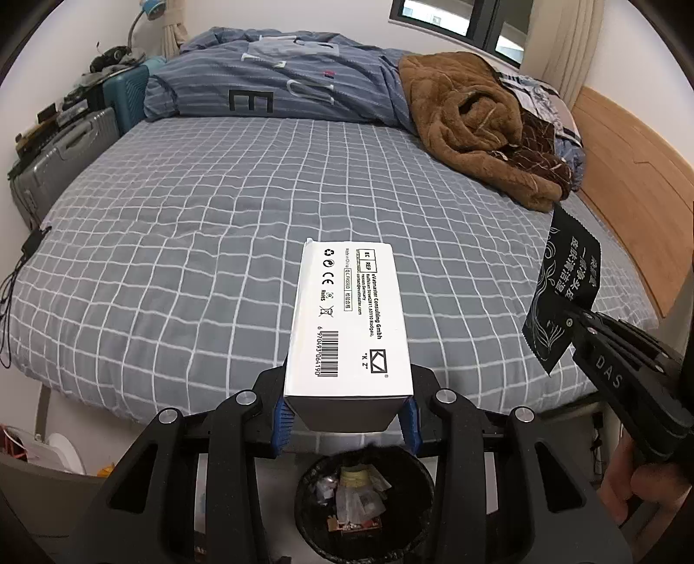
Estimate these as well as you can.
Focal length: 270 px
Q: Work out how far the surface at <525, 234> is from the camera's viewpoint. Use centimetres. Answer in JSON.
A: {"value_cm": 52.5}
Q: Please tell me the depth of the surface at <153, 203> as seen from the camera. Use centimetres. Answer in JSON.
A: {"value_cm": 38.9}
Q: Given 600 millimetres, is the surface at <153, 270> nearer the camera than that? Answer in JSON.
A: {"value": true}
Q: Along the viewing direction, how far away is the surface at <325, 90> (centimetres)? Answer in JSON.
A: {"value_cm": 67.7}
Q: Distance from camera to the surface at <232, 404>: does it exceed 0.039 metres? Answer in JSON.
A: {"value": true}
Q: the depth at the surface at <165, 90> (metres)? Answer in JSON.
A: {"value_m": 0.596}
